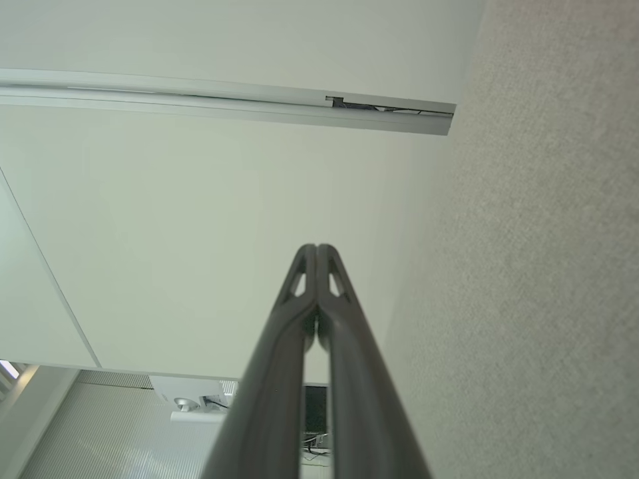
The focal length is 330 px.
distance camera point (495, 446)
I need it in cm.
23.1 centimeters.
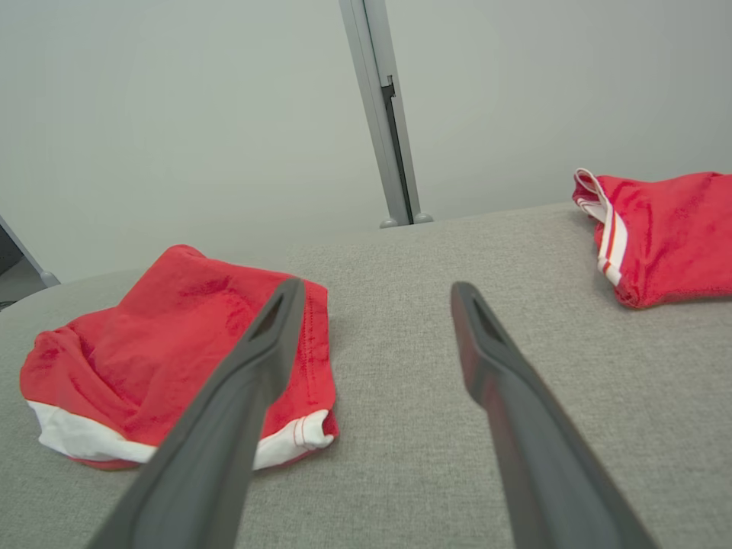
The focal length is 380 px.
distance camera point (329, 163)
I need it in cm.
71.7 centimeters.
